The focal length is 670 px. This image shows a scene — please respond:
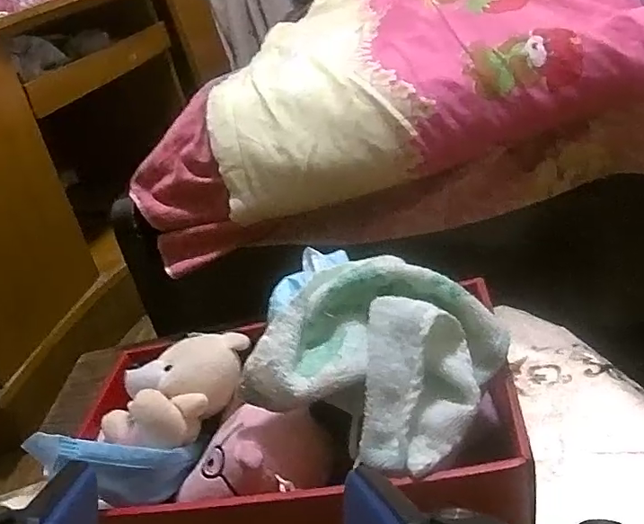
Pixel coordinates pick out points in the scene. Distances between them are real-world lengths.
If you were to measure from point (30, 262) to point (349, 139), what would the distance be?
0.65 meters

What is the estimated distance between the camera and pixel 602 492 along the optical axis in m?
0.35

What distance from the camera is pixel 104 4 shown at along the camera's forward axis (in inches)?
53.18

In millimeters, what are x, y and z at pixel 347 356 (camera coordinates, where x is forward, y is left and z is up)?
(353, -14, -50)

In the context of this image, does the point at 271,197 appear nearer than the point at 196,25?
Yes

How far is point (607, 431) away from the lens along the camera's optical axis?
38.8 centimetres

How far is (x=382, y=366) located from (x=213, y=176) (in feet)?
1.13

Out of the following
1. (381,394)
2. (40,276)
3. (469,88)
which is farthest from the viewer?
(40,276)

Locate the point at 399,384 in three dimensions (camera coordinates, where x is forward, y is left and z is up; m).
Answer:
(0.330, -0.039, -0.060)

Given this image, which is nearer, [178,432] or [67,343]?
[178,432]

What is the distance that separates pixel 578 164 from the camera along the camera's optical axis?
0.56 m

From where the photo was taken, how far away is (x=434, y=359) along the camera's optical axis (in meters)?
0.33

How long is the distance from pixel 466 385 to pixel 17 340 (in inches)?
32.06

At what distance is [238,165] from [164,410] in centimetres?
28.3

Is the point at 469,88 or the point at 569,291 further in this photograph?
the point at 569,291

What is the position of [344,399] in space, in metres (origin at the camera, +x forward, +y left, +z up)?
(0.360, -0.013, -0.074)

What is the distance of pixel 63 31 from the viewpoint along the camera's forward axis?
4.011ft

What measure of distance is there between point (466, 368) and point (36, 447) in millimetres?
236

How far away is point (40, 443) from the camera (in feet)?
1.09

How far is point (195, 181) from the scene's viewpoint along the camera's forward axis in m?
0.63

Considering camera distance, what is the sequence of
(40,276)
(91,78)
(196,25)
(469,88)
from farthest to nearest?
(196,25) → (91,78) → (40,276) → (469,88)

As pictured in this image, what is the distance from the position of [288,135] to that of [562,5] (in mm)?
282

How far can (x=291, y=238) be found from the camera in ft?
2.04
